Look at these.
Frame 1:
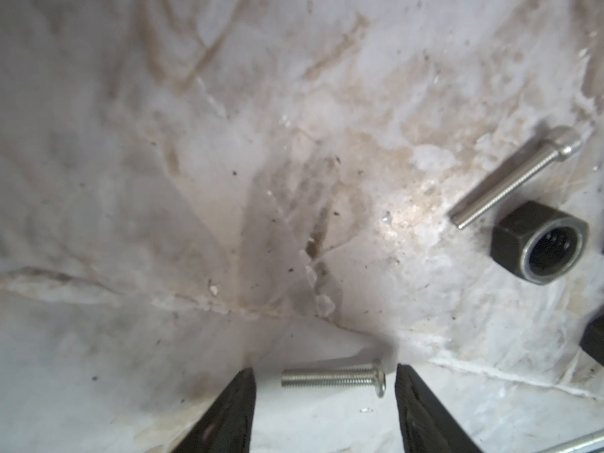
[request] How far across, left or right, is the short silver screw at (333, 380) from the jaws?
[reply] right: 4 mm
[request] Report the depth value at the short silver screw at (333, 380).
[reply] ~98 mm
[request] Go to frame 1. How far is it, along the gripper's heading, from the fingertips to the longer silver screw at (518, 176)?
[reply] ~10 mm
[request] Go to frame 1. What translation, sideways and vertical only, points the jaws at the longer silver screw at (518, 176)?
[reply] right: 55 mm; up: 70 mm
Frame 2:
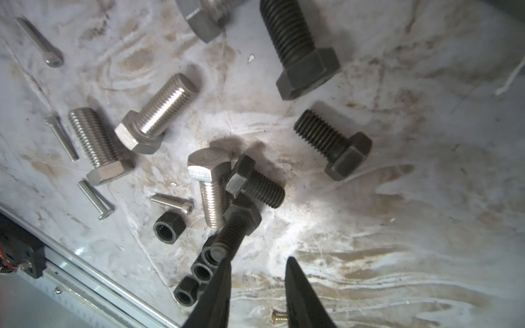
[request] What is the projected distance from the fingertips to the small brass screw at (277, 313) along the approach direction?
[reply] ~26 mm
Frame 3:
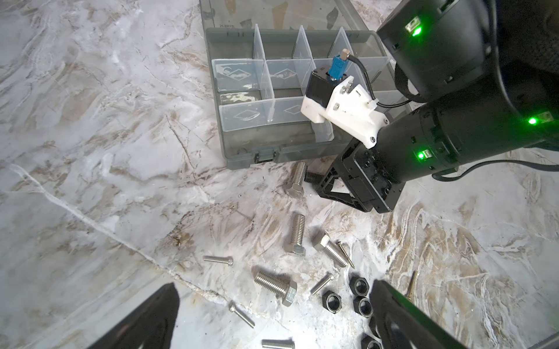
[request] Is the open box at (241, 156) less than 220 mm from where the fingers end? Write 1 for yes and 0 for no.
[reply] 1
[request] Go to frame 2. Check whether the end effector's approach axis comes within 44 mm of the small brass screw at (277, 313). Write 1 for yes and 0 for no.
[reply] 0
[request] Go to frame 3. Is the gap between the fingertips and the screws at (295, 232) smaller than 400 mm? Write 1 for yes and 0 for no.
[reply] 1
